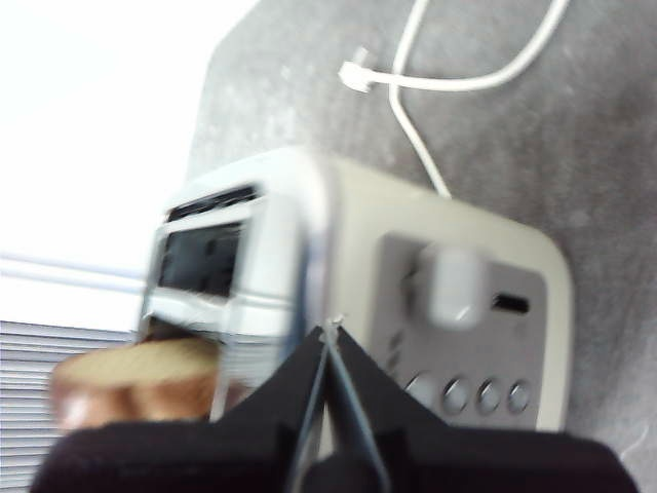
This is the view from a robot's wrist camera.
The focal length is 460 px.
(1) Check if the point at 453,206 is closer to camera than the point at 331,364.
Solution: no
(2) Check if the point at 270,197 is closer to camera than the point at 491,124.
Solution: yes
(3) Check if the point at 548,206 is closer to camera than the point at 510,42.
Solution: yes
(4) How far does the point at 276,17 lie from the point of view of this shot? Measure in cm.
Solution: 78.5 cm
